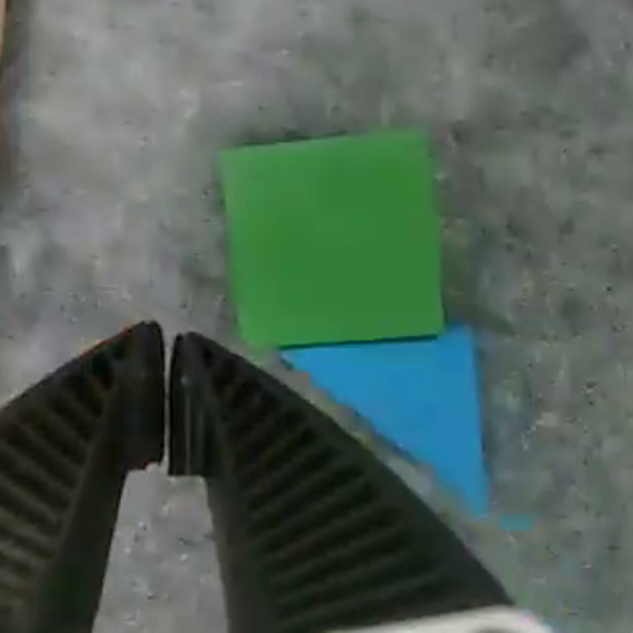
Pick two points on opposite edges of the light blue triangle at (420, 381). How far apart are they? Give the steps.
True size ≈ 2.4 cm
Edges: (380, 433), (465, 326)
Size in the image = √((465 - 380)² + (433 - 326)²) = 137 px
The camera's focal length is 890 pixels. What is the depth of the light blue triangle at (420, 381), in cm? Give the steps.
Distance = focal length × true size / size in the image = 890 × 2.4 / 137 = 15.6 cm
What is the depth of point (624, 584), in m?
0.174
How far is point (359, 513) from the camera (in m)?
0.093
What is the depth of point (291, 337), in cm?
15.7
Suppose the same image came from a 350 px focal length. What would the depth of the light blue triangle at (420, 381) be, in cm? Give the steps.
Distance = focal length × true size / size in the image = 350 × 2.4 / 137 = 6.1 cm
